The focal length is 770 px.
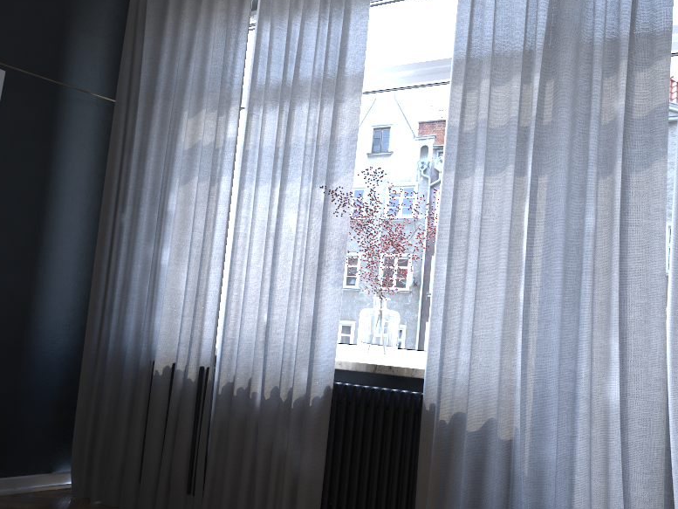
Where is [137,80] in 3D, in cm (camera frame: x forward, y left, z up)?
(429, 110, 95)

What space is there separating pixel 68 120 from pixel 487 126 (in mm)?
2453

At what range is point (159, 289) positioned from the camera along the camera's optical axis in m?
3.96

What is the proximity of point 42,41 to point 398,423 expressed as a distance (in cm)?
277

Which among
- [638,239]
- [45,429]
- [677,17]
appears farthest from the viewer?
[45,429]

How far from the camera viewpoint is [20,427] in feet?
13.3

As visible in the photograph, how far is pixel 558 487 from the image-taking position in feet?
8.37

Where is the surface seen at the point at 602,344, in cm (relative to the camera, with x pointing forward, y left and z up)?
(253, -88, -30)

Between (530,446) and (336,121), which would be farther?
(336,121)

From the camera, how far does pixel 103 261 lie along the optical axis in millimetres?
4190

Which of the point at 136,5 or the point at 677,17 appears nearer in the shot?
the point at 677,17

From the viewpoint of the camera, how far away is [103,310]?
4120 millimetres

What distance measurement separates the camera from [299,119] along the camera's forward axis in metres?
3.53

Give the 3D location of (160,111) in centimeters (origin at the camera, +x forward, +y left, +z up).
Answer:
(409, 93, 74)

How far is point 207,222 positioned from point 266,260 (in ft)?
1.50

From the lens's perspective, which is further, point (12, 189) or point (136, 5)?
point (136, 5)

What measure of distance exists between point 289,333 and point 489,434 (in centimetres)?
99

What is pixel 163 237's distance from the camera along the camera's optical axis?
3986 millimetres

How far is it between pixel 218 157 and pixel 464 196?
137 centimetres

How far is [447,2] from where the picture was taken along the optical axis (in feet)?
12.0

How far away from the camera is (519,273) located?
9.10ft

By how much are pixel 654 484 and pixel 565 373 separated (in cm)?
45

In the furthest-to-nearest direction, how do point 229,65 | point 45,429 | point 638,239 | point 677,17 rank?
point 45,429 > point 229,65 > point 677,17 > point 638,239
